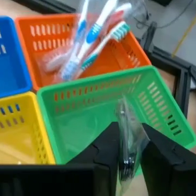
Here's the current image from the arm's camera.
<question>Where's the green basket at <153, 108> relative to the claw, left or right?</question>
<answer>right</answer>
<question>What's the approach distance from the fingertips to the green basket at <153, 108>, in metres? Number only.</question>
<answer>0.125</answer>
